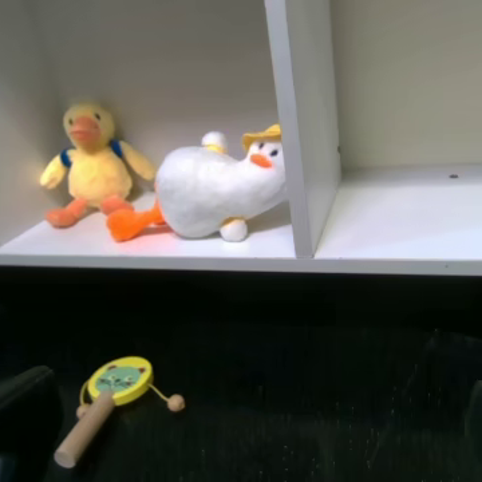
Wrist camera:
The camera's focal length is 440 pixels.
Input: Suppose the white plush duck at pixel 216,189 gets towed away from the yellow plush duck at pixel 101,180. Which side of the white plush duck at pixel 216,189 is at the back, left or right?
Output: left
Input: Using only one horizontal arrow key, which one, right or left, walks a crosshair from the yellow plush duck at pixel 101,180 onto the white plush duck at pixel 216,189?
Output: right
